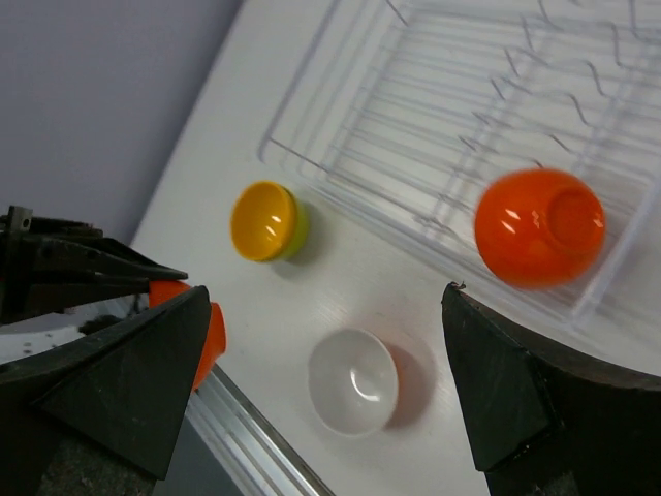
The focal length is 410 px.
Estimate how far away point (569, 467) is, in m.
0.067
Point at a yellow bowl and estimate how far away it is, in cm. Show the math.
Position in the image: (270, 219)
Opposite edges: (269, 182), (269, 260)
Size in pixels = 260 - 182 = 78 px
Physical size ≈ 11.1 cm
Distance from the camera = focal length · physical size / size in pixels = 410 · 11.1 / 78 = 58.3 cm
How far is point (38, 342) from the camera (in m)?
0.543
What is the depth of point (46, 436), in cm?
6.9
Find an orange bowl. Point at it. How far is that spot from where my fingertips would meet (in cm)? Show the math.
Where the fingertips would meet: pixel (324, 296), depth ≈ 14.9 cm
Orange bowl: pixel (540, 221), depth ≈ 31.4 cm
Forward = object depth - fingertip depth = 31.4 - 14.9 = 16.5 cm
Right of the fingertips ≈ 16.2 cm
Down from the fingertips ≈ -3.7 cm
Total distance = √(forward² + right² + down²) = √(16.5² + 16.2² + (-3.7)²) = 23.4 cm
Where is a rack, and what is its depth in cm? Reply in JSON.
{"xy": [416, 102], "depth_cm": 53.3}
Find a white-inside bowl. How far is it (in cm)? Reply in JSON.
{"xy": [352, 372], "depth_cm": 50.4}
